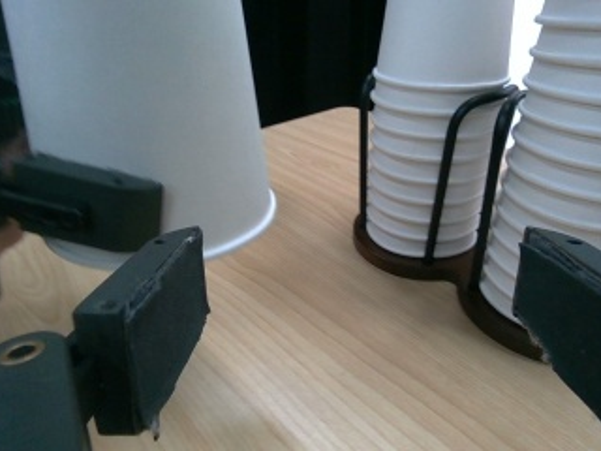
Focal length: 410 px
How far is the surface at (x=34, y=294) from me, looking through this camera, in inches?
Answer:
Its depth is about 11.8 in.
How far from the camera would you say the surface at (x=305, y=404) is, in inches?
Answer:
Maybe 8.2 in.
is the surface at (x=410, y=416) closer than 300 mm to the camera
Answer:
Yes.
